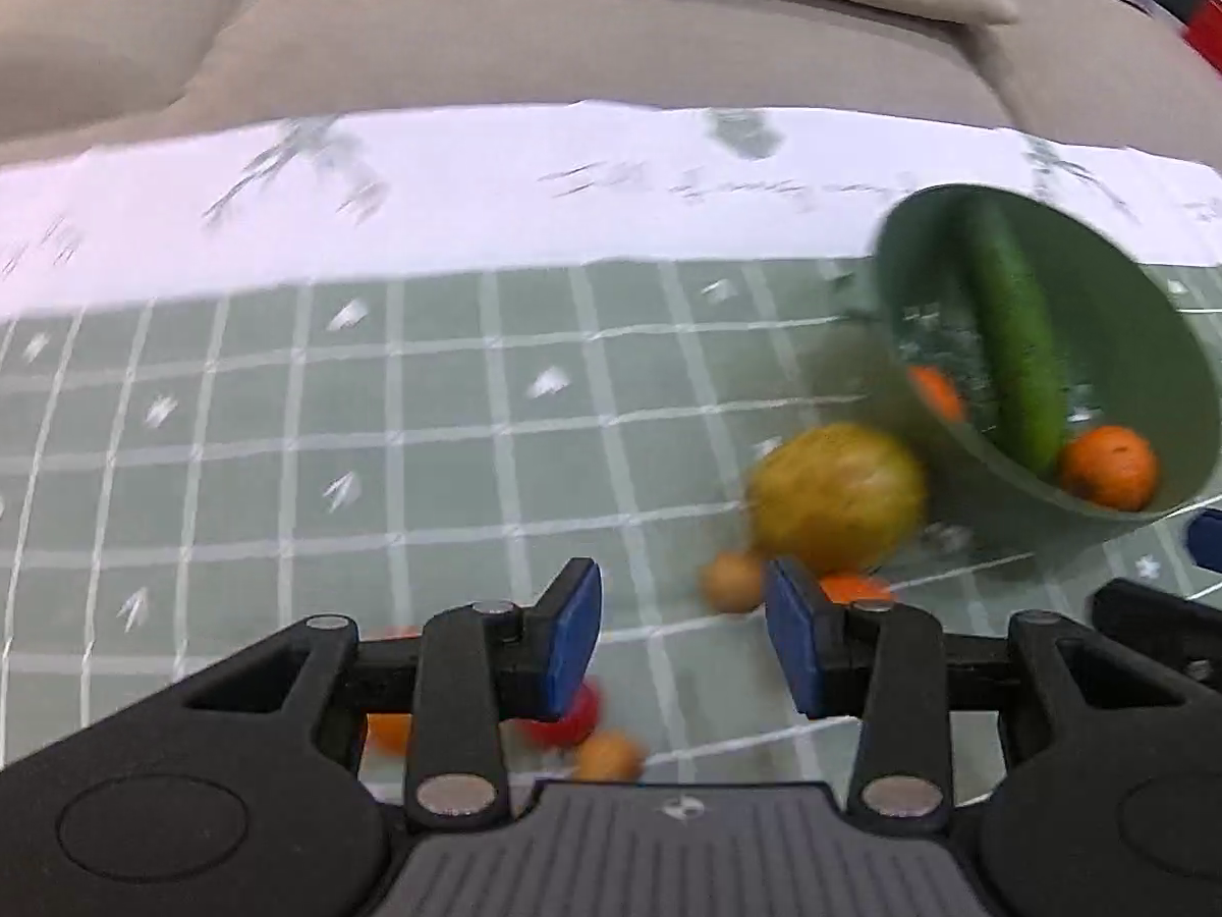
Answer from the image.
Input: To move the view from the yellow-green fruit at pixel (833,501) over to the orange at pixel (1111,465), should the camera pan left or right? Format: JSON
Output: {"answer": "right"}
Input: Suppose the cucumber gets flicked horizontally so it crosses the whole picture before leaving. Does it go left or right? Format: JSON
Output: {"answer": "left"}
Input: Which half, bottom or top, does the cucumber occupy after the frame is given a three-quarter turn clockwise? Format: JSON
Output: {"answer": "top"}
